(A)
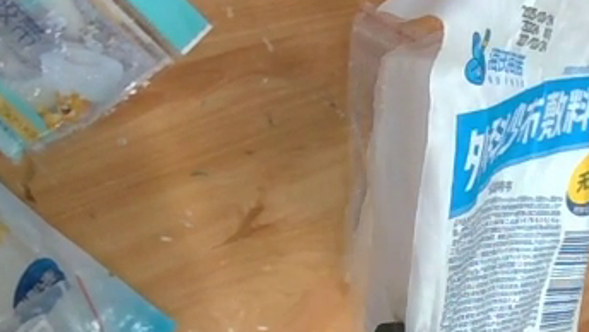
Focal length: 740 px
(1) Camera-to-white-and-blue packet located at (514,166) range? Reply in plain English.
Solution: The picture puts the white-and-blue packet located at (514,166) at a depth of 5.7 inches.
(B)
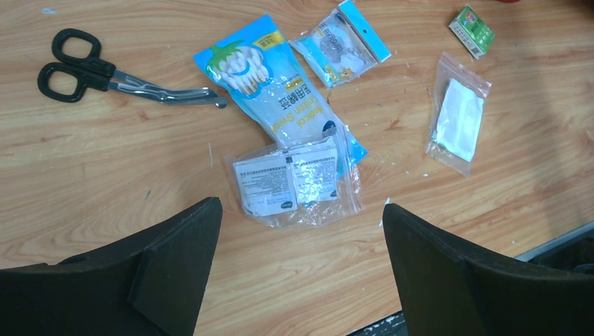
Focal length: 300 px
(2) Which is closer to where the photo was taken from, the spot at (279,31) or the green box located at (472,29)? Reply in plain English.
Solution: From the camera's viewpoint, the closer of the spot at (279,31) and the green box located at (472,29) is the spot at (279,31).
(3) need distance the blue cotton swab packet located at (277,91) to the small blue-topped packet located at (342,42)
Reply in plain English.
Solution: The direct distance between the blue cotton swab packet located at (277,91) and the small blue-topped packet located at (342,42) works out to 3.7 inches.
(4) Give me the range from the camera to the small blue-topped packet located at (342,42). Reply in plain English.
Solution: The range from the camera to the small blue-topped packet located at (342,42) is 12.5 inches.
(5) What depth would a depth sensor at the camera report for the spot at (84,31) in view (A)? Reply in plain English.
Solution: The camera depth at the spot at (84,31) in view (A) is 11.1 inches.
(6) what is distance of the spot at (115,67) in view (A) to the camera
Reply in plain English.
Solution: Along the camera's viewing axis, the spot at (115,67) in view (A) is 11.2 inches out.
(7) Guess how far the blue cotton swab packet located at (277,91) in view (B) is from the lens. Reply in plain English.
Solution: From the lens, the blue cotton swab packet located at (277,91) in view (B) is about 11.2 inches away.
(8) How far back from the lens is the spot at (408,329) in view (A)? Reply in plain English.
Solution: The spot at (408,329) in view (A) has a depth from the camera of 4.9 inches.
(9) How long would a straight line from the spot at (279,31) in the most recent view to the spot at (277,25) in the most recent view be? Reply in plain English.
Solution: Measured in 3D, the distance from the spot at (279,31) in the most recent view to the spot at (277,25) in the most recent view is 0.5 inches.
